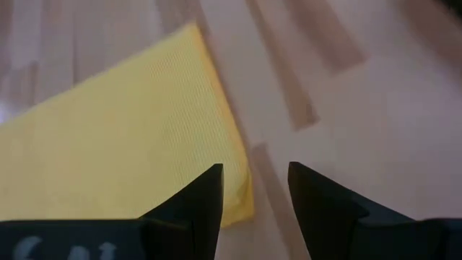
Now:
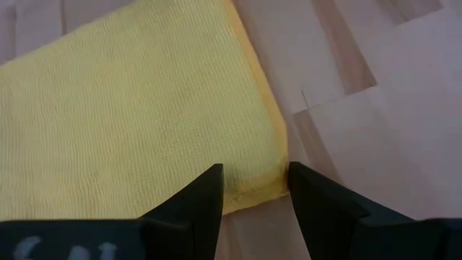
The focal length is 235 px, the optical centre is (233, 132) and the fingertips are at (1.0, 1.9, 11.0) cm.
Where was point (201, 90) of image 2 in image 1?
[182, 126]
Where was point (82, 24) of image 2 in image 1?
[89, 76]
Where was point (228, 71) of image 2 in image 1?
[203, 110]
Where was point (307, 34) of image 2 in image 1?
[265, 82]
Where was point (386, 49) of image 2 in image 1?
[327, 93]
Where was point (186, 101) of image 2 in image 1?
[171, 137]
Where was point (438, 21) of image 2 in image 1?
[364, 71]
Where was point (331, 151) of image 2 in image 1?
[282, 178]
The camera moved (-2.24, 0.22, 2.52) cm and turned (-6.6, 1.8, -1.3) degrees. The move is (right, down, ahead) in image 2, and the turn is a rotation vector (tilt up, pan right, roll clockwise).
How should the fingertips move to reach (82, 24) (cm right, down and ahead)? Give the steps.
Same point in image 1: (89, 76)
Lens distortion: small
With the camera's turn undone = (89, 76) rotated by (6.6, -1.8, 1.3) degrees = (75, 41)
Disparity in y = 41 - 24 = 17 px
Pixels from centre = 41 - 132 = -91 px
Depth = (focal length * move down - pixels from centre * move ahead) / disparity = (235 * 0.22 - (-91) * 2.52) / 17 = (51.7 - (-229.32)) / 17 = 281.02 / 17 = 16.5 cm
Right of the camera: about -10.7 cm
Down from the camera: about -7.7 cm
From the fingertips = (right, down, depth) - fingertips = (-10.7, -7.7, 16.5) - (1.0, 1.9, 11.0) = (-11.7, -9.6, 5.5) cm
Between the fingers? no
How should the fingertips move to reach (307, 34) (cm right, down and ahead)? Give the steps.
Same point in image 1: (265, 82)
Lens distortion: small
With the camera's turn undone = (265, 82) rotated by (6.6, -1.8, 1.3) degrees = (260, 54)
Disparity in x = 260 - 307 = -47 px
Pixels from centre = 260 - 233 = 27 px
Depth = (focal length * move right - pixels from centre * move ahead) / disparity = (235 * (-2.24) - 27 * 2.52) / (-47) = (-526.4 - 68.04) / (-47) = -594.44 / (-47) = 12.6 cm
Right of the camera = (x - centre x) * depth / focal length = (307 - 233) * 12.6 / 235 = 4.0 cm
Down from the camera = (y - centre y) * depth / focal length = (34 - 132) * 12.6 / 235 = -5.3 cm
From the fingertips = (right, down, depth) - fingertips = (4.0, -5.3, 12.6) - (1.0, 1.9, 11.0) = (3.0, -7.2, 1.6) cm
Between the fingers? no
